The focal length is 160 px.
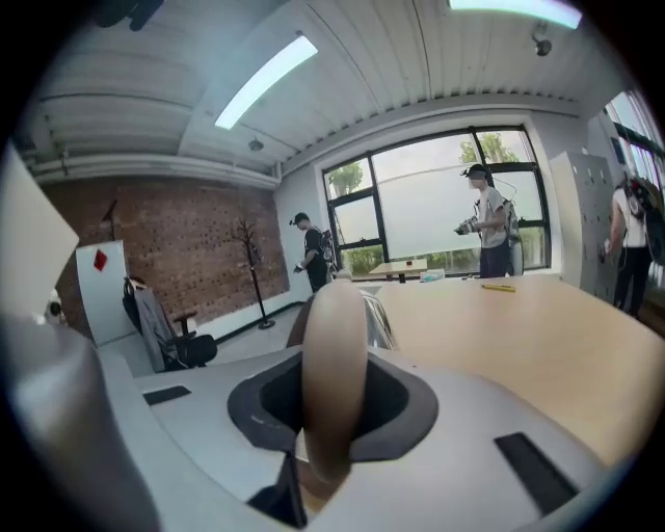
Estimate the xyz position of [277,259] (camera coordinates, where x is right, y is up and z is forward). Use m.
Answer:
(-1.167, 0.156, 3.018)

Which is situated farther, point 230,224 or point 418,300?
point 230,224

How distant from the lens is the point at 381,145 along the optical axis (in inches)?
80.64

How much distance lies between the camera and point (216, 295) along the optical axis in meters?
2.01

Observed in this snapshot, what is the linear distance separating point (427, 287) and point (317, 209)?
7.289 ft

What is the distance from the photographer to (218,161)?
1946 mm

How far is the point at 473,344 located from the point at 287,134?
284.0 cm

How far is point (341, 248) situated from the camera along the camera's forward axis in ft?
9.29

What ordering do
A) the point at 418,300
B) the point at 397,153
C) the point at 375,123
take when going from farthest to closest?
1. the point at 397,153
2. the point at 375,123
3. the point at 418,300

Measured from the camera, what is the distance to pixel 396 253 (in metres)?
2.36

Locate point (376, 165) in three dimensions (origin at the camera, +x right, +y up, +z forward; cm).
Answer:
(64.1, 162.4, 222.4)

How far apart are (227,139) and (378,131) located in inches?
84.54

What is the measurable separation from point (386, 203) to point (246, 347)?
287.1 cm

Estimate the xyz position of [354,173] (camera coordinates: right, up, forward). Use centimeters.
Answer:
(30.6, 158.2, 240.3)

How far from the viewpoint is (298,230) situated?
111.83 inches

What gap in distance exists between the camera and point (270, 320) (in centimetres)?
253.1

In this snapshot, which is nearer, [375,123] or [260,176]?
[375,123]

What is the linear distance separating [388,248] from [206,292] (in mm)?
2826

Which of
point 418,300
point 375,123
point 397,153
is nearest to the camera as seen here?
point 418,300

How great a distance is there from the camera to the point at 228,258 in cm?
218.9

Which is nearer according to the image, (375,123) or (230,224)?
(375,123)

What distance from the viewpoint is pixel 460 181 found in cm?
169.2

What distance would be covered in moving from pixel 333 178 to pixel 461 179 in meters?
2.06
